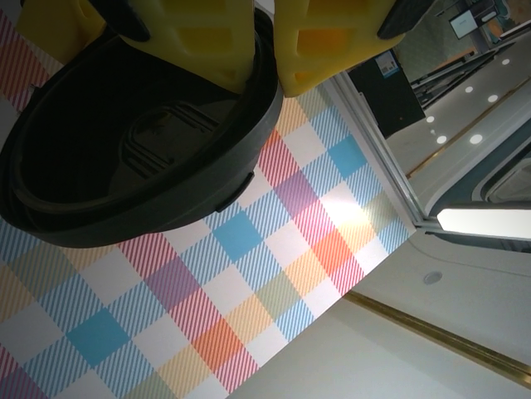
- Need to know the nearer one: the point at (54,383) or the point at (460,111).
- The point at (54,383).
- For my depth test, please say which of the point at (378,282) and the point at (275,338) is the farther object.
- The point at (378,282).
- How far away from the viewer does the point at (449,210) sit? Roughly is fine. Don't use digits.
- Seventy-three centimetres.
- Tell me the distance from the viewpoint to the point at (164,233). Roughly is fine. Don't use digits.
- Sixty-nine centimetres.
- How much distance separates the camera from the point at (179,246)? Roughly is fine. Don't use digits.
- Sixty-nine centimetres.
